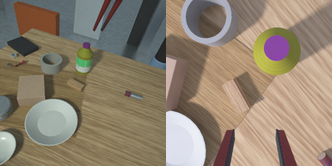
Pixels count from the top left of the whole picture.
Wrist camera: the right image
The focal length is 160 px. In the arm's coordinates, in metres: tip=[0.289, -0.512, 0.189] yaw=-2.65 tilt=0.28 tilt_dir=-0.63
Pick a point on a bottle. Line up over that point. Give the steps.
Bottle: at (276, 51)
Going straight down, the gripper lands at: (269, 88)
Offset right in the image ≈ 0.013 m
Offset up in the image ≈ 0.063 m
Image right, in the arm's axes = (cos(yaw), sin(yaw)) = (cos(-2.65), sin(-2.65)) = (-0.882, -0.472)
Image up, in the arm's axes = (-sin(yaw), cos(yaw)) = (0.472, -0.882)
Move = offset right * image right + offset up * image up = 0.013 * (-0.882, -0.472) + 0.063 * (0.472, -0.882) = (0.018, -0.062) m
New position = tip + move = (0.289, -0.512) + (0.018, -0.062) = (0.307, -0.574) m
Length of the move = sqrt(0.018^2 + (-0.062)^2) = 0.065 m
Lined up before the move (within 0.02 m)? 0.065 >= 0.02, so no
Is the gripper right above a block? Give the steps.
Block: at (236, 96)
Going straight down, the gripper lands at: (269, 88)
Offset right in the image ≈ -0.065 m
Offset up in the image ≈ -0.013 m
Image right, in the arm's axes = (cos(yaw), sin(yaw)) = (cos(-2.65), sin(-2.65)) = (-0.882, -0.472)
Image up, in the arm's axes = (-sin(yaw), cos(yaw)) = (0.472, -0.882)
Move = offset right * image right + offset up * image up = -0.065 * (-0.882, -0.472) + (-0.013) * (0.472, -0.882) = (0.051, 0.042) m
New position = tip + move = (0.289, -0.512) + (0.051, 0.042) = (0.340, -0.470) m
Length of the move = sqrt(0.051^2 + 0.042^2) = 0.066 m
Lined up (within 0.02 m)? 0.066 >= 0.02, so no
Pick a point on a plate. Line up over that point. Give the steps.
Plate: at (169, 148)
Going straight down, the gripper lands at: (269, 88)
Offset right in the image ≈ -0.224 m
Offset up in the image ≈ -0.138 m
Image right, in the arm's axes = (cos(yaw), sin(yaw)) = (cos(-2.65), sin(-2.65)) = (-0.882, -0.472)
Image up, in the arm's axes = (-sin(yaw), cos(yaw)) = (0.472, -0.882)
Move = offset right * image right + offset up * image up = -0.224 * (-0.882, -0.472) + (-0.138) * (0.472, -0.882) = (0.132, 0.227) m
New position = tip + move = (0.289, -0.512) + (0.132, 0.227) = (0.421, -0.285) m
Length of the move = sqrt(0.132^2 + 0.227^2) = 0.263 m
Lined up before the move (within 0.02 m)? 0.263 >= 0.02, so no
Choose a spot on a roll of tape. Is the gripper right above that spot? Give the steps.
Roll of tape: at (195, 11)
Going straight down, the gripper lands at: (269, 88)
Offset right in the image ≈ -0.146 m
Offset up in the image ≈ 0.155 m
Image right, in the arm's axes = (cos(yaw), sin(yaw)) = (cos(-2.65), sin(-2.65)) = (-0.882, -0.472)
Image up, in the arm's axes = (-sin(yaw), cos(yaw)) = (0.472, -0.882)
Move = offset right * image right + offset up * image up = -0.146 * (-0.882, -0.472) + 0.155 * (0.472, -0.882) = (0.202, -0.068) m
New position = tip + move = (0.289, -0.512) + (0.202, -0.068) = (0.491, -0.580) m
Length of the move = sqrt(0.202^2 + (-0.068)^2) = 0.213 m
Lined up (within 0.02 m)? 0.213 >= 0.02, so no
